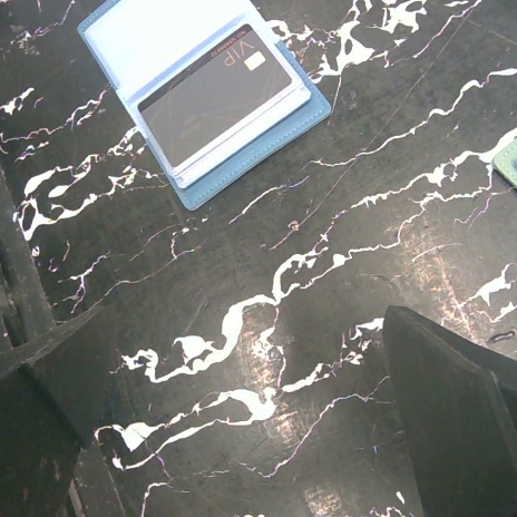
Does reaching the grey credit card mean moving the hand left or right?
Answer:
left
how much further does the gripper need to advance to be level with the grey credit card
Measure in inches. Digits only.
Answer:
7.1
